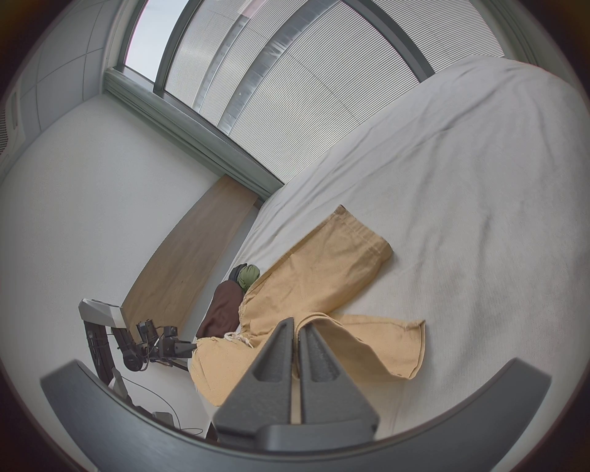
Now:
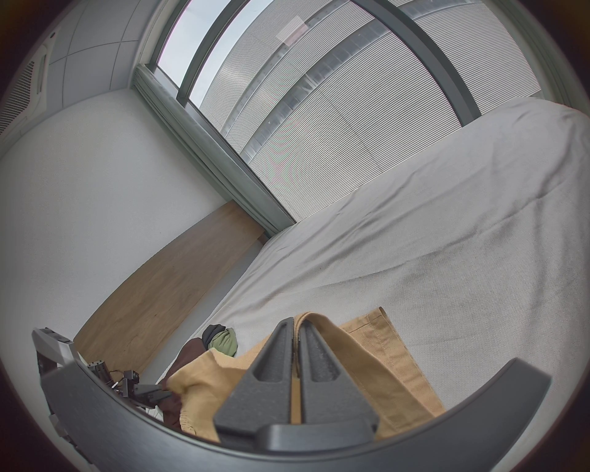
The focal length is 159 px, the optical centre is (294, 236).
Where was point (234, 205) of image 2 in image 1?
[228, 178]
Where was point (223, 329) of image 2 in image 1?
[246, 265]
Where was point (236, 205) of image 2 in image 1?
[229, 178]
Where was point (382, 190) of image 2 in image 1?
[349, 144]
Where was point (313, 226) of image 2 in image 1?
[300, 181]
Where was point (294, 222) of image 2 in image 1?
[283, 184]
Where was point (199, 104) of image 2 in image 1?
[177, 93]
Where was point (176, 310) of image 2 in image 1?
[199, 274]
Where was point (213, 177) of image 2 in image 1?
[204, 156]
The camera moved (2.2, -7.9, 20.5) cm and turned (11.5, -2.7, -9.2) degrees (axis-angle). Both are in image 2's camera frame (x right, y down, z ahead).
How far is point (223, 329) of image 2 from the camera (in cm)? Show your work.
Match in image 1: (246, 265)
Lens distortion: too large to triangulate
Estimated depth ≈ 46.4 cm
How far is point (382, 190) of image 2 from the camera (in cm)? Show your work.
Match in image 1: (349, 144)
Lens distortion: too large to triangulate
Estimated depth ≈ 57.5 cm
